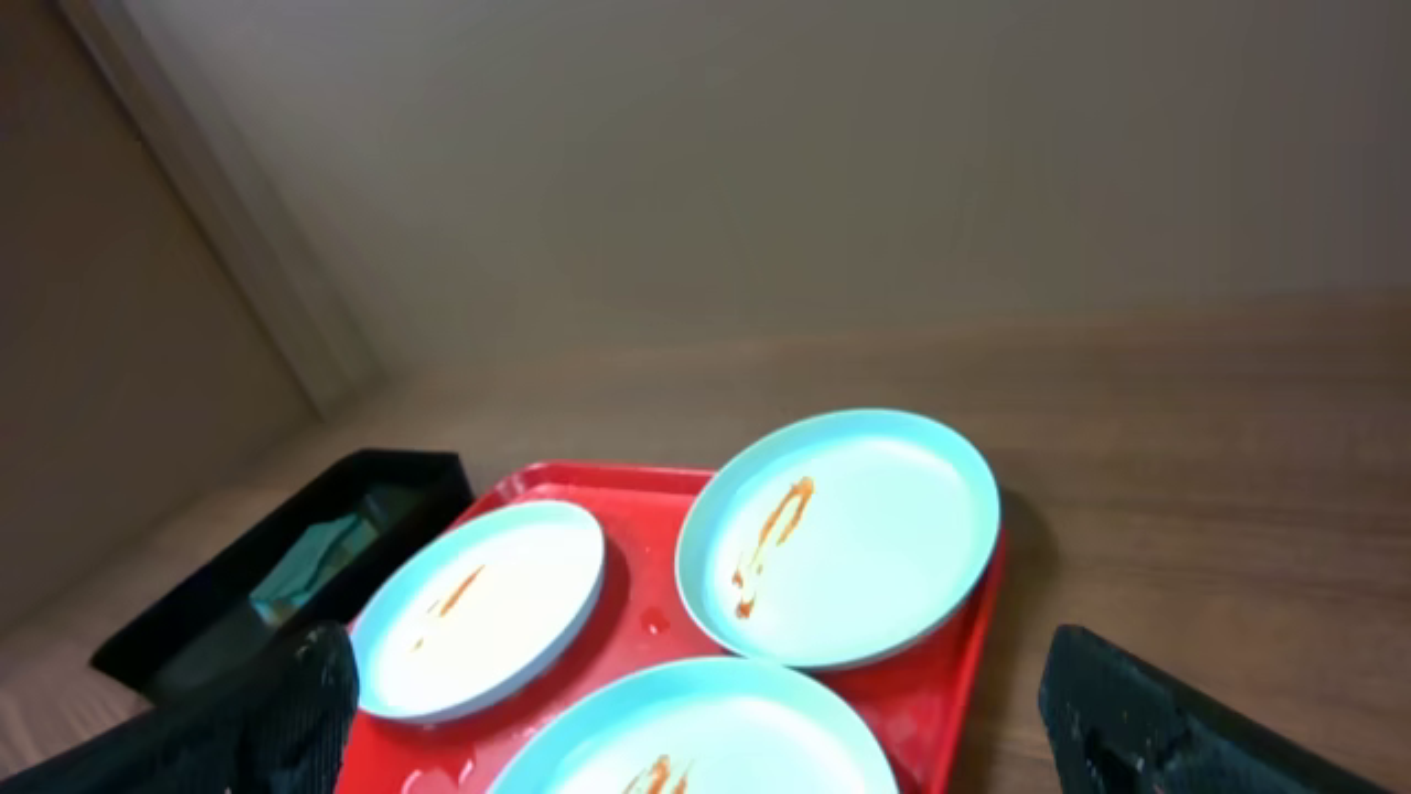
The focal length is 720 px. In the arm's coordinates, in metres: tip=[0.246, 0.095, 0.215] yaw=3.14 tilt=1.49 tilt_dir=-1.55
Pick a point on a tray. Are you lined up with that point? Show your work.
Tray: pixel (949, 684)
Going straight down, the gripper lands: below the image
Offset right in the image ≈ 0.045 m
Offset up in the image ≈ 0.150 m
Image right, in the arm's axes = (cos(yaw), sin(yaw)) = (cos(3.14), sin(3.14)) = (-1.000, 0.002)
Image up, in the arm's axes = (-sin(yaw), cos(yaw)) = (-0.002, -1.000)
Move = offset right × image right + offset up × image up = 0.045 × (-1.000, 0.002) + 0.150 × (-0.002, -1.000) = (-0.045, -0.150) m
New position = tip + move = (0.246, 0.095) + (-0.045, -0.150) = (0.201, -0.055) m
Length of the move = √((-0.045)² + (-0.150)²) = 0.157 m
Lined up (within 0.02 m)? 0.157 ≥ 0.02, so no
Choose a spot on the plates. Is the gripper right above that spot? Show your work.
Plates: pixel (849, 530)
Going straight down, the gripper lands: below the image
Offset right in the image ≈ 0.020 m
Offset up in the image ≈ 0.258 m
Image right, in the arm's axes = (cos(yaw), sin(yaw)) = (cos(3.14), sin(3.14)) = (-1.000, 0.002)
Image up, in the arm's axes = (-sin(yaw), cos(yaw)) = (-0.002, -1.000)
Move = offset right × image right + offset up × image up = 0.020 × (-1.000, 0.002) + 0.258 × (-0.002, -1.000) = (-0.021, -0.258) m
New position = tip + move = (0.246, 0.095) + (-0.021, -0.258) = (0.225, -0.163) m
Length of the move = √((-0.021)² + (-0.258)²) = 0.259 m
Lined up (within 0.02 m)? 0.259 ≥ 0.02, so no
